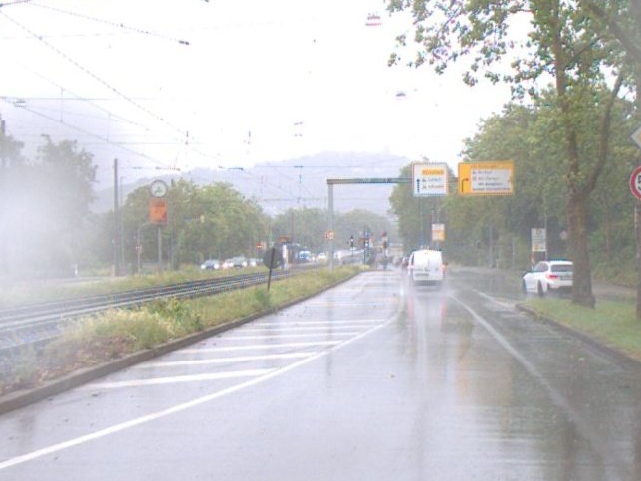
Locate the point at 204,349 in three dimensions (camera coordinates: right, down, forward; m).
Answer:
(-1.86, 1.67, 26.36)

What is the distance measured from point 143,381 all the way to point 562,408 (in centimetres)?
1067

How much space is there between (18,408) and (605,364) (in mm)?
14354

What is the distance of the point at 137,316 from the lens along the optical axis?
27106mm

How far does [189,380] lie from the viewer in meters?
19.5

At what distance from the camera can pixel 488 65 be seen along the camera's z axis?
136ft

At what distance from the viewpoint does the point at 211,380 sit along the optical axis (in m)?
19.5

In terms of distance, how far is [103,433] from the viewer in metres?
14.0

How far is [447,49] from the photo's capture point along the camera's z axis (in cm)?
4229

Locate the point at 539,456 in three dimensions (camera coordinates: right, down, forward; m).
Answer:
(3.82, 3.59, 27.76)

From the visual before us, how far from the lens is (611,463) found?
2767 cm

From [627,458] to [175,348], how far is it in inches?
317

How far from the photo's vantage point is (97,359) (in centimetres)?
2076

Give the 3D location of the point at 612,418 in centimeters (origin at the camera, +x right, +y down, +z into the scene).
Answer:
(510, 298, 2778)

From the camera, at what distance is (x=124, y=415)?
15600 mm
